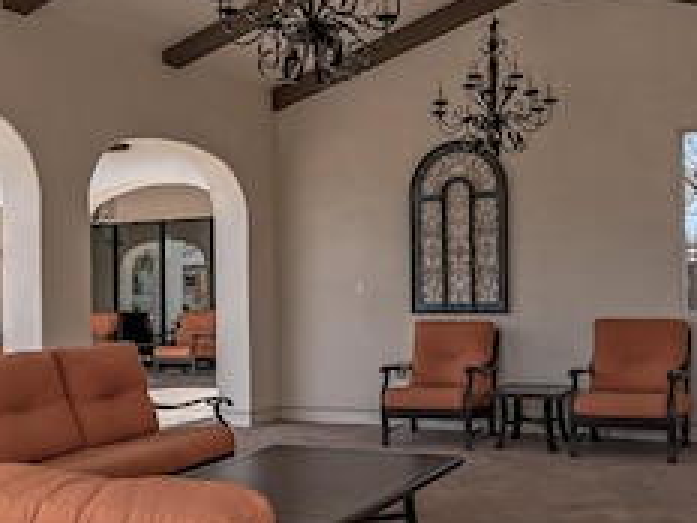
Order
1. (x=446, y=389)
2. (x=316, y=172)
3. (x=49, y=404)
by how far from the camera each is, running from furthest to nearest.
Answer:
(x=316, y=172) > (x=446, y=389) > (x=49, y=404)

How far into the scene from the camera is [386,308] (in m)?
8.35

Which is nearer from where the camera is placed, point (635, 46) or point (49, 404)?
point (49, 404)

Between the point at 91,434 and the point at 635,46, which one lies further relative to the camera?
the point at 635,46

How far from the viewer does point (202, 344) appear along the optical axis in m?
12.3

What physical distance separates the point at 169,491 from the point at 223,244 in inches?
281

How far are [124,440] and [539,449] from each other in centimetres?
332

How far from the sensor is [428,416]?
715 centimetres

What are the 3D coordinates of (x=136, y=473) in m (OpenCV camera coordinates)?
(-0.93, 0.94, 4.18)

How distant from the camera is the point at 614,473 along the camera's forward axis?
19.9 ft

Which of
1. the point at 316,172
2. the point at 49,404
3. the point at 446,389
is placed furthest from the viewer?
the point at 316,172

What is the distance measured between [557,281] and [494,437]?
1384mm

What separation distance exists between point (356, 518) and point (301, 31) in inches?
80.5

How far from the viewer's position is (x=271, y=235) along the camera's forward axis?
8.72m

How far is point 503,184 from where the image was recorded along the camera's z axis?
309 inches

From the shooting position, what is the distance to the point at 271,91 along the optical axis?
873 centimetres

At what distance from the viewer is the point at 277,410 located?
8720 millimetres

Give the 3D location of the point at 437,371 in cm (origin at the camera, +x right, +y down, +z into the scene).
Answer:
(74, 90, 765)

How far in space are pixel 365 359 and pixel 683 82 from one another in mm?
3567

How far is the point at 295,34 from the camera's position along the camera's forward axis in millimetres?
4083

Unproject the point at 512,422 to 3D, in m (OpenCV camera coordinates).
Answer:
(1.35, 1.32, 7.61)

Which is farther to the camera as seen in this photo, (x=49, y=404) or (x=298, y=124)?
(x=298, y=124)

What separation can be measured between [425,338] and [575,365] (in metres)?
1.25
